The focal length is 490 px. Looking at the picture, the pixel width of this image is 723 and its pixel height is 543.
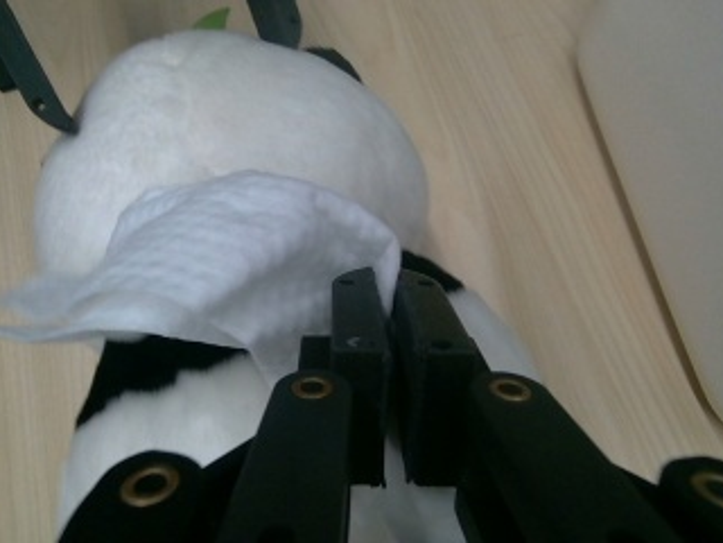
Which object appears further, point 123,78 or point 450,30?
point 450,30

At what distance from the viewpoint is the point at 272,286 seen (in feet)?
0.33

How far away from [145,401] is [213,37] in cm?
11.8

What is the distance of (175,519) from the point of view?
0.05 meters

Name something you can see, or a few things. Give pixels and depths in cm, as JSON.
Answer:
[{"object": "white wipe", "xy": [204, 265], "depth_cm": 9.5}]

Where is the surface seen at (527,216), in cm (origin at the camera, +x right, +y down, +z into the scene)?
(8.6, -2.9, 26.2)

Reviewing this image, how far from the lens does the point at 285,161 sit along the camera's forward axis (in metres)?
0.14

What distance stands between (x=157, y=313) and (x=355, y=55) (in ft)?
0.79

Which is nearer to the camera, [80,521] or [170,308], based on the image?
[80,521]

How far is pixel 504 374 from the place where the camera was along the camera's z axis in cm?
7.6

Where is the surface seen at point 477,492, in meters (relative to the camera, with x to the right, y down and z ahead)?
(0.016, 0.031, 0.069)

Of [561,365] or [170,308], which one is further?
[561,365]

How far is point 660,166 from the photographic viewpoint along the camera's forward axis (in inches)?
9.25

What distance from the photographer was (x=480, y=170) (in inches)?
10.58

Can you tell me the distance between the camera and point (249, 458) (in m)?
0.06

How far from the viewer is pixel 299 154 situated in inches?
5.60

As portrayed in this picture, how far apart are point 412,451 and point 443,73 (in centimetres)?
25.7

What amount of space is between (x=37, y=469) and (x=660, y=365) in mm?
287
